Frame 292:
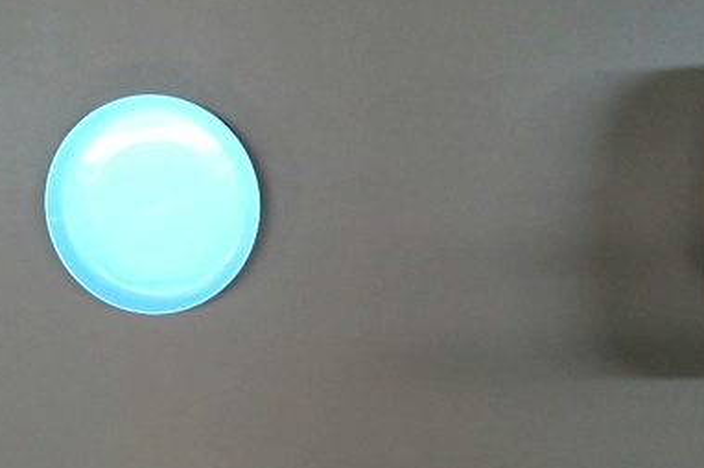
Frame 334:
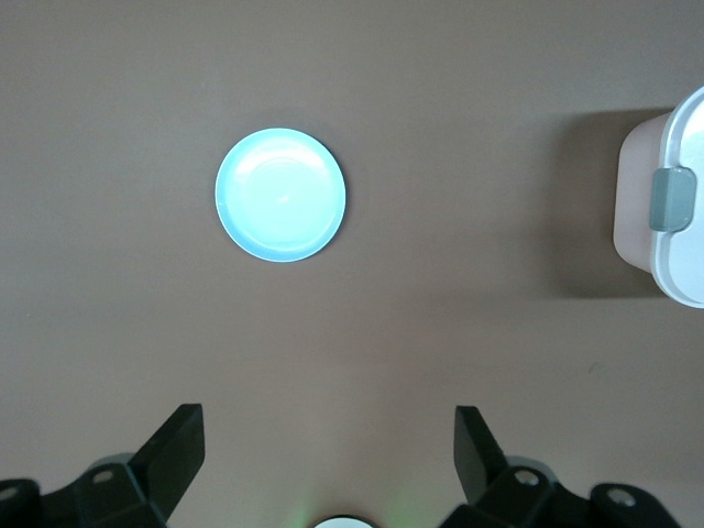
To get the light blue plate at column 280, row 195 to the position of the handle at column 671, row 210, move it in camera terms 43.0 cm right, 4.5 cm down and 17.4 cm back.
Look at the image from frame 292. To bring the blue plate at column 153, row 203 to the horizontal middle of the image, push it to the right.
